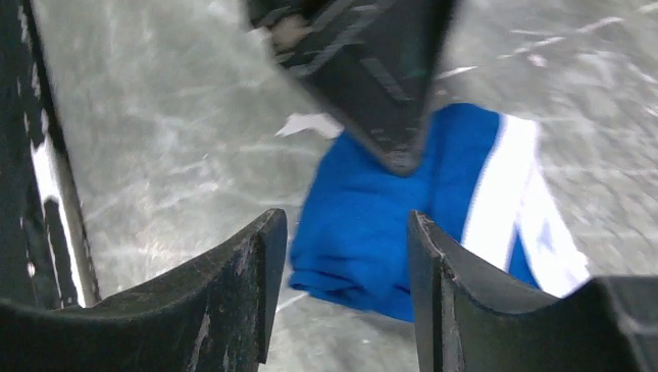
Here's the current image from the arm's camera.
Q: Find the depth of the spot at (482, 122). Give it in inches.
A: Roughly 8.1 in from the viewpoint.
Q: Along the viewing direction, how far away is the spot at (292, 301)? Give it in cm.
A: About 21.4 cm from the camera.
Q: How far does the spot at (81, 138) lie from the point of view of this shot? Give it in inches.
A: Somewhere near 9.3 in.
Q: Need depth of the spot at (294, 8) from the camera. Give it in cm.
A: Depth: 13.4 cm.
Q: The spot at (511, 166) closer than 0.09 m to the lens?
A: No
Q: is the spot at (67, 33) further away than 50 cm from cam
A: No
